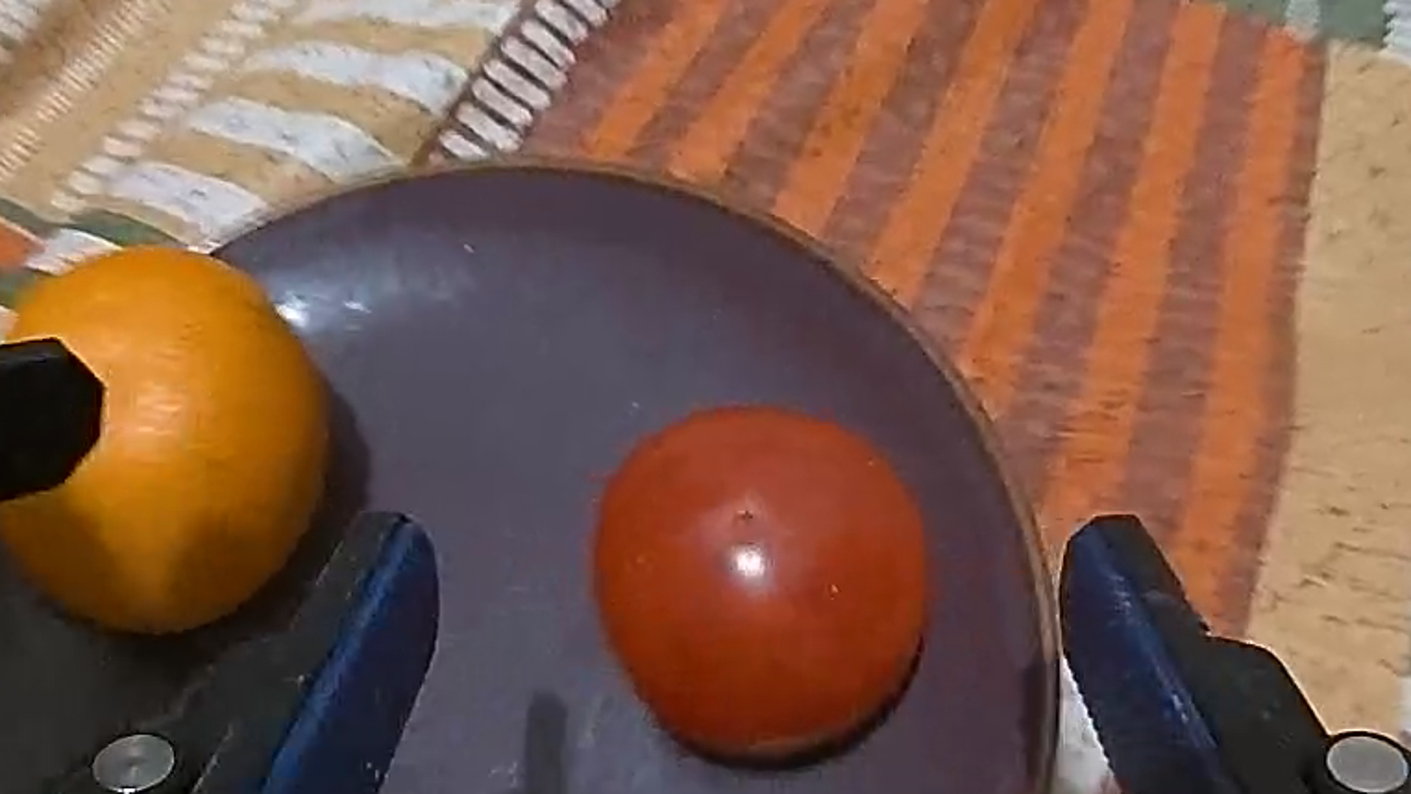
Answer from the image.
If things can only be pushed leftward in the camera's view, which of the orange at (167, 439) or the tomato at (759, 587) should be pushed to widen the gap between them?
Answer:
the orange
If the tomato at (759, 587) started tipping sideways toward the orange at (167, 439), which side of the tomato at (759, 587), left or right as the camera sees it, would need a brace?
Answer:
left
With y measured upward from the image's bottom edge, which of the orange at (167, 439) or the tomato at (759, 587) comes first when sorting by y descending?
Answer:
the orange
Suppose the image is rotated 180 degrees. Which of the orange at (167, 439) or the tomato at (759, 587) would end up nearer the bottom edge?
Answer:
the orange
